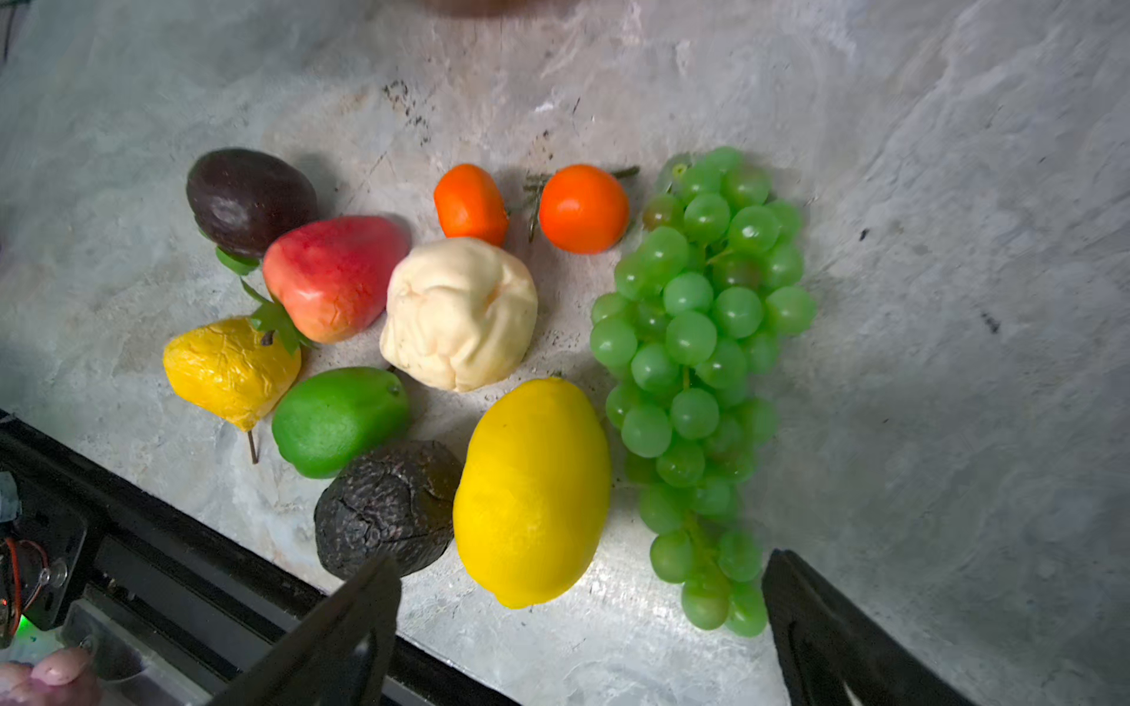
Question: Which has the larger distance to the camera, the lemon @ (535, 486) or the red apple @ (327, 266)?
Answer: The red apple

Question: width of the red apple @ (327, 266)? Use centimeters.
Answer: ~7.1 cm

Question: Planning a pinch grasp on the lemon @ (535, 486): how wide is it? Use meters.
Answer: ~0.059 m

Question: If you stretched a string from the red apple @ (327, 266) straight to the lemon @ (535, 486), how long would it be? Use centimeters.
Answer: ~15.1 cm

